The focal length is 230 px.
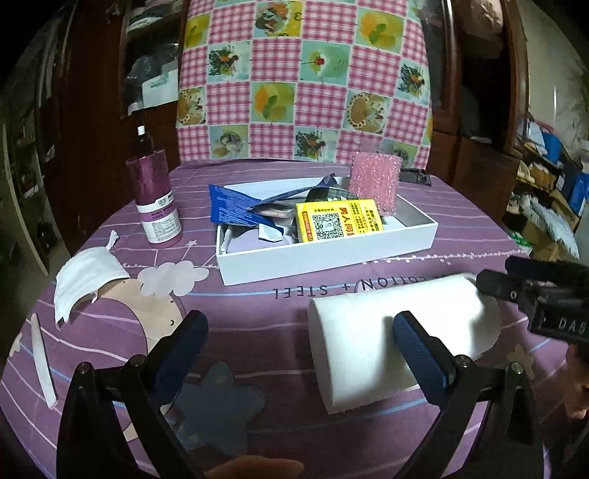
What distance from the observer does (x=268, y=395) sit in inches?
5.19

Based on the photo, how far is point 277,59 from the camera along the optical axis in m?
0.414

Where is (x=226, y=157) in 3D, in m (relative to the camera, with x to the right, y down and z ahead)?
(-0.216, -0.266, 0.608)

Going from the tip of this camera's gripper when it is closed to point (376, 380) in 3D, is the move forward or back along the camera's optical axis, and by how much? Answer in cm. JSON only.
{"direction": "back", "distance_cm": 3.0}

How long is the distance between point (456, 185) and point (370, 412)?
778 mm

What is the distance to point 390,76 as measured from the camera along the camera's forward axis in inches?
16.20

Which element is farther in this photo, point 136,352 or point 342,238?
point 342,238

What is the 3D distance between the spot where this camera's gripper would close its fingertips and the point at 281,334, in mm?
60

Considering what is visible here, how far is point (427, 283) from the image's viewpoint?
0.142 m

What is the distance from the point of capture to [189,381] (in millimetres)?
134

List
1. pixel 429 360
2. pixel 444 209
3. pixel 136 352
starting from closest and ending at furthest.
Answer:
pixel 429 360 → pixel 136 352 → pixel 444 209

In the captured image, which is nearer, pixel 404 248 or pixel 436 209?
pixel 404 248

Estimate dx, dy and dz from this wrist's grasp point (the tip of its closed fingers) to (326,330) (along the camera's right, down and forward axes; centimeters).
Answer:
(1.5, 0.9, -1.7)

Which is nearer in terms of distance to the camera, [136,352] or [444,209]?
[136,352]

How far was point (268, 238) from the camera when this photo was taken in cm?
24.8

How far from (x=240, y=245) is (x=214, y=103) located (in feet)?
1.623

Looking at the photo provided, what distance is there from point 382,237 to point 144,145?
306 millimetres

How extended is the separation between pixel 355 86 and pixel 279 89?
7.65 inches

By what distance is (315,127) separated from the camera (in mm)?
544

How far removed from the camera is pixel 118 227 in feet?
1.064

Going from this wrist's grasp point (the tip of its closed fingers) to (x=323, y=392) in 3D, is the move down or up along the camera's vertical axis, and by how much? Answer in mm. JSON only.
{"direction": "down", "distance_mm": 59}

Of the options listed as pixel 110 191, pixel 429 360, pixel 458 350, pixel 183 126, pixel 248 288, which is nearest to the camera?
pixel 429 360

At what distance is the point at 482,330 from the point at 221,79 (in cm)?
69.3

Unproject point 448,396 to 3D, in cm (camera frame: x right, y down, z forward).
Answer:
(5.1, 5.2, 5.2)

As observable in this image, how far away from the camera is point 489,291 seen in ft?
0.395

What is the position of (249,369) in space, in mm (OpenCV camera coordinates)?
(-38, 91, 149)

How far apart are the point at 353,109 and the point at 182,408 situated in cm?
64.7
